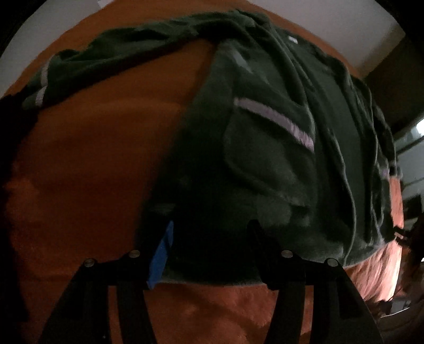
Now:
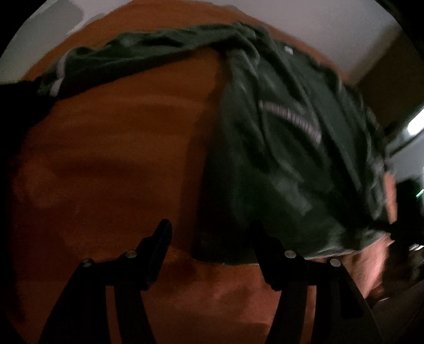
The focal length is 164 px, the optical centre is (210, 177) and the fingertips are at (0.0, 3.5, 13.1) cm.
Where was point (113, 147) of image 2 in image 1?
[97, 156]
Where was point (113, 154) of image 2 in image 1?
[97, 164]
